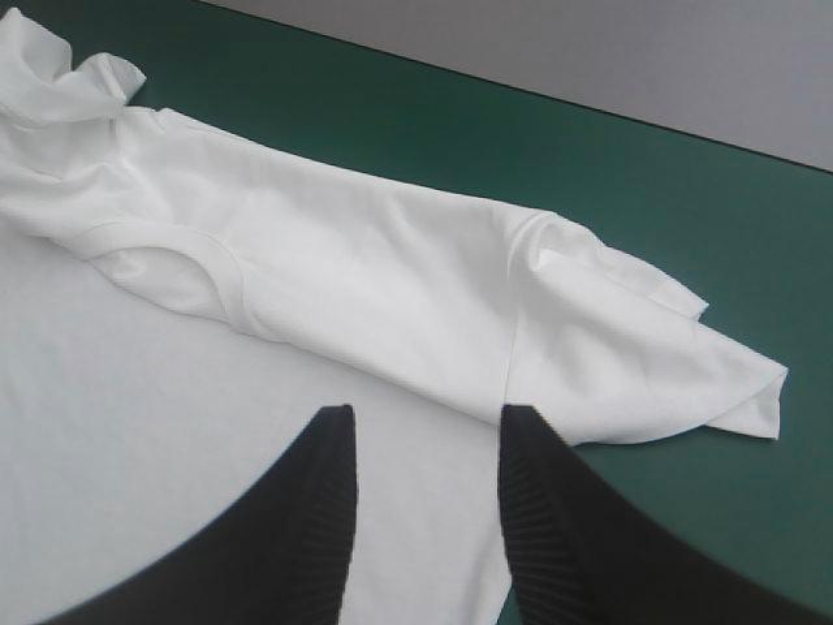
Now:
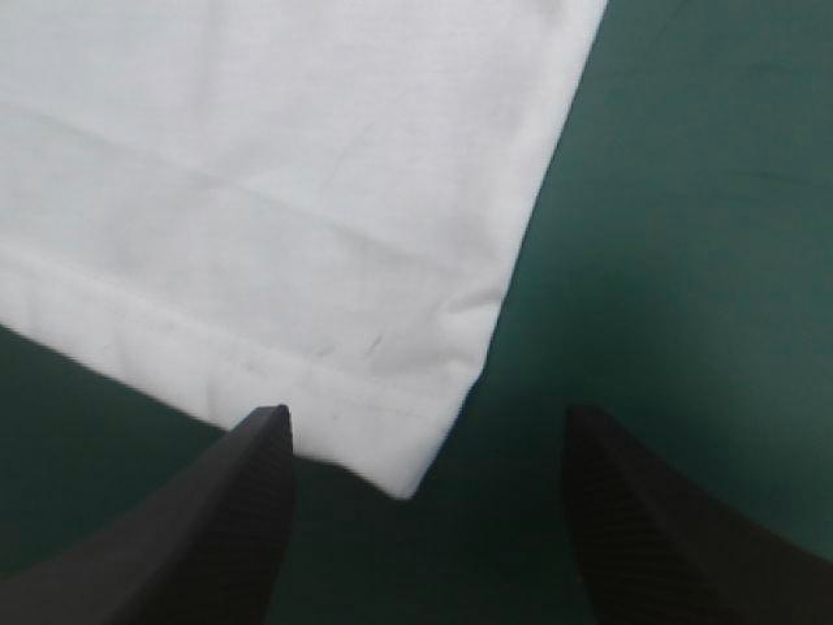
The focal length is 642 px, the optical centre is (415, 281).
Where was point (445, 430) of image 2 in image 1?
out of view
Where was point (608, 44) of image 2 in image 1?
out of view
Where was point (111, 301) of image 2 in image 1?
out of view
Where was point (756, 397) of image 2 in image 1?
out of view
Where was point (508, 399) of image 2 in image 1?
out of view
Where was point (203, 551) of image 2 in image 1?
on the gripper
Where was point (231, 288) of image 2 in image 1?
out of view
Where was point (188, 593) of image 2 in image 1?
on the gripper
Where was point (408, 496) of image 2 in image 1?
out of view
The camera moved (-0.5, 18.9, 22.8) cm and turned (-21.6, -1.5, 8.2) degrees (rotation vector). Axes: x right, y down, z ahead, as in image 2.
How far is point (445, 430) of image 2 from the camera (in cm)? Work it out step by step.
Match in image 1: out of view, so can't triangulate
Estimated depth ≈ 14.9 cm
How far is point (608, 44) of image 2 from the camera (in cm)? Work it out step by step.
Match in image 1: out of view, so can't triangulate
Estimated depth ≈ 14.5 cm
